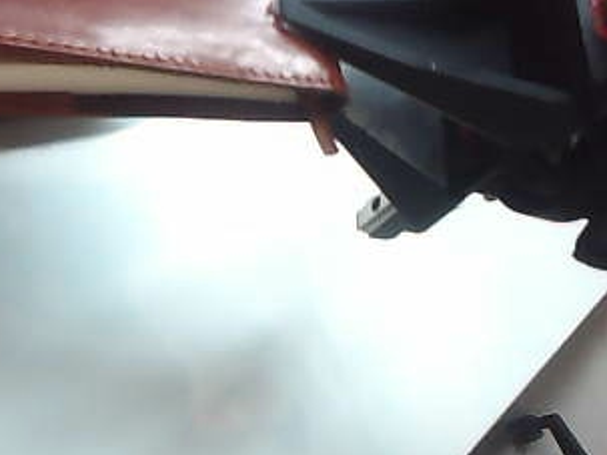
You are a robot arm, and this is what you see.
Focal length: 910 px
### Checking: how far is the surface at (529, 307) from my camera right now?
I'd say 578 millimetres.

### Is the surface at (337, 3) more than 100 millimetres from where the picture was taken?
Yes

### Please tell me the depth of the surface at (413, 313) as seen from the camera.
I'd estimate 481 millimetres.

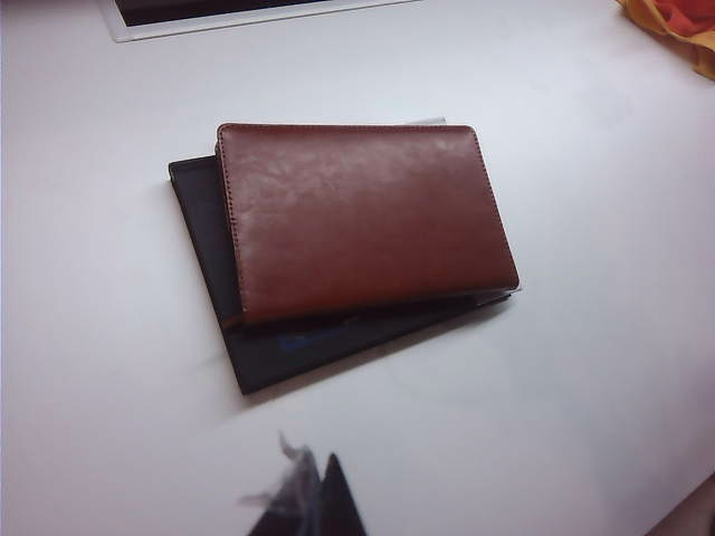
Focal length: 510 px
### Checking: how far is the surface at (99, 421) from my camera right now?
I'd say 322 millimetres.

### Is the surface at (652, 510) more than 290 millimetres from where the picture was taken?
Yes

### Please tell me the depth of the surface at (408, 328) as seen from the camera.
I'd estimate 386 millimetres.

